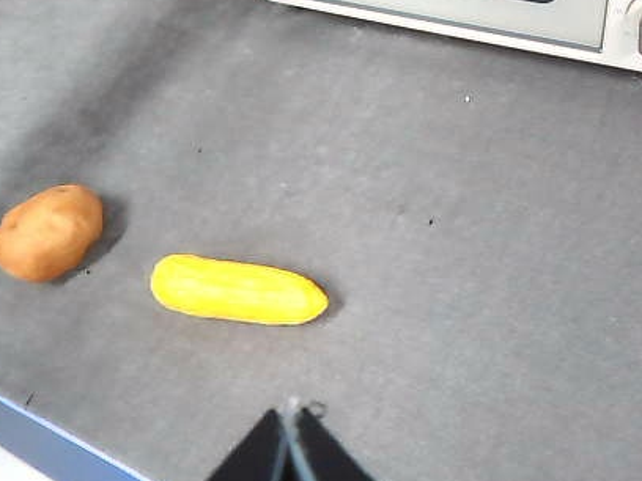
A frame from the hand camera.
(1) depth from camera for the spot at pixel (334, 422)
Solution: Around 0.466 metres
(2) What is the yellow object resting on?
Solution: The grey surface.
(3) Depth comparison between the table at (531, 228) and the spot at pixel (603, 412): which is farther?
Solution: The table at (531, 228)
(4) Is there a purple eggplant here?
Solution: No, there is no purple eggplant in view.
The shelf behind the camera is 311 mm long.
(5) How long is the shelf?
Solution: 311 mm
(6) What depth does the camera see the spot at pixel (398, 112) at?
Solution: Around 0.587 metres
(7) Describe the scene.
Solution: A long yellow object that looks like corn and a rounded orange-brown object like a potato lie on a grey surface. Part of a light-colored appliance shows at the top edge, and a blue edge runs along the lower left. The dark tip of the gripper is visible at the bottom.
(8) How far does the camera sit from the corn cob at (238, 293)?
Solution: Around 0.489 metres
